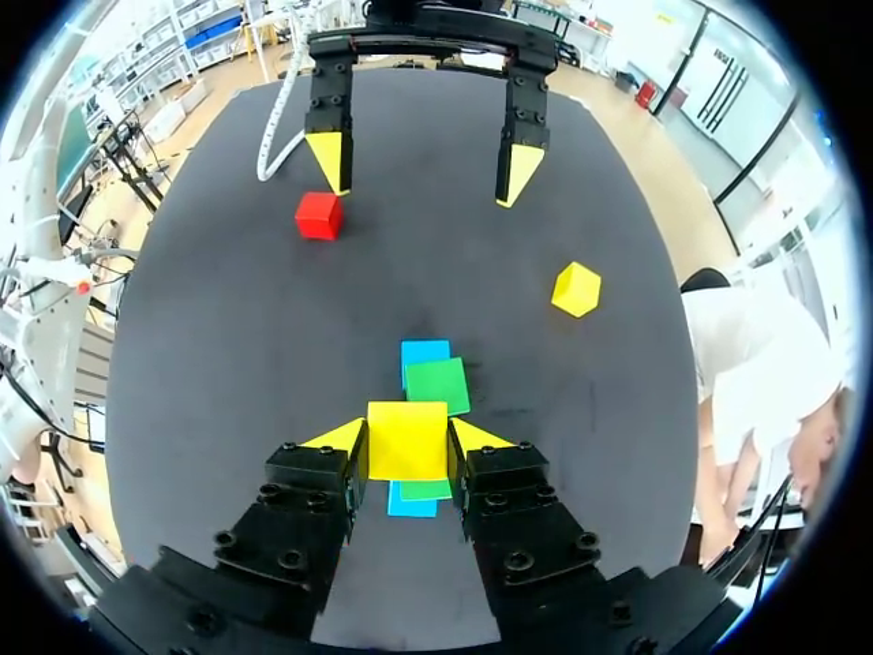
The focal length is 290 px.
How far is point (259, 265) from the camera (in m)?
0.226
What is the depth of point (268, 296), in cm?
21.7
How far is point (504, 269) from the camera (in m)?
0.237
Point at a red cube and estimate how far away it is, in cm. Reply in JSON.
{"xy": [319, 212], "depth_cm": 21.3}
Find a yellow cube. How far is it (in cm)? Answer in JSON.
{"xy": [577, 285], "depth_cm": 20.4}
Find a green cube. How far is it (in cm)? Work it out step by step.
Position in the image: (431, 381)
Endpoints: (407, 394), (465, 385)
Size in pixels = √((465 − 407)² + (394 − 385)²) = 59 px
Real size ≈ 3.0 cm
Depth = focal length × real size / size in pixels = 290 × 3.0 / 59 = 14.7 cm
